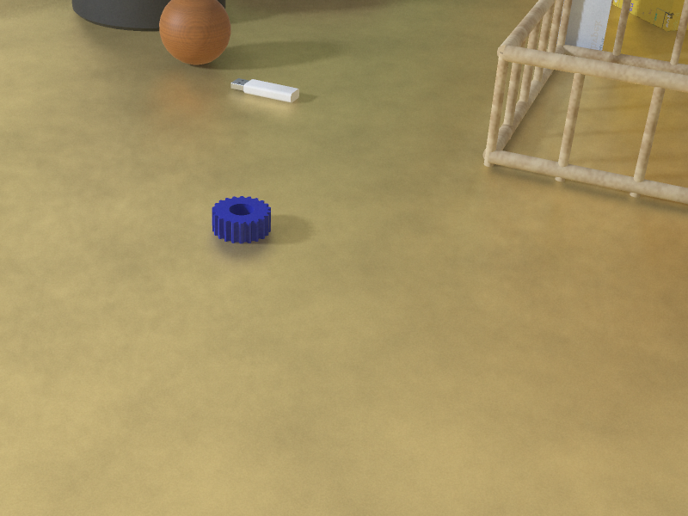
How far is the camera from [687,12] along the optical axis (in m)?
0.777

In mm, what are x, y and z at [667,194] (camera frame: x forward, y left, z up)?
(594, -202, 39)

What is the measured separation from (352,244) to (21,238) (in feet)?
0.596

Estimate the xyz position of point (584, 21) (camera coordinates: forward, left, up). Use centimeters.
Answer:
(82.2, -20.8, 20.5)

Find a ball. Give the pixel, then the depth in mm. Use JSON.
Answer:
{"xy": [194, 30], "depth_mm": 735}

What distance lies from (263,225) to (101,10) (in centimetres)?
39.8

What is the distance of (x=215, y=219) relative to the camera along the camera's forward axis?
1.740 ft

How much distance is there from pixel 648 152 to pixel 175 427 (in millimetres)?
350

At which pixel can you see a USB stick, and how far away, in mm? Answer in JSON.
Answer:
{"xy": [267, 89], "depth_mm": 713}

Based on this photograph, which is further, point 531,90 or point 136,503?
point 531,90

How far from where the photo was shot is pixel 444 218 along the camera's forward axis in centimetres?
56.7

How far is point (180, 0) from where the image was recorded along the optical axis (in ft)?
2.428

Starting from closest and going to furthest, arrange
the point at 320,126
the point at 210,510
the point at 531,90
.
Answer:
the point at 210,510, the point at 320,126, the point at 531,90

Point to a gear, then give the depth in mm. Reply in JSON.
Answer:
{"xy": [241, 219], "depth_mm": 526}

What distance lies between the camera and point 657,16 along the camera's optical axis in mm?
927

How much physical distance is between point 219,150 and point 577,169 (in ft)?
0.768

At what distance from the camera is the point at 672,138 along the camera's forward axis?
2.263 feet

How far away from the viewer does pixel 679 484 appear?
0.383 m

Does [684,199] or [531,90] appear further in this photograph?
[531,90]

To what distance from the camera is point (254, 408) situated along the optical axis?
40.9 cm
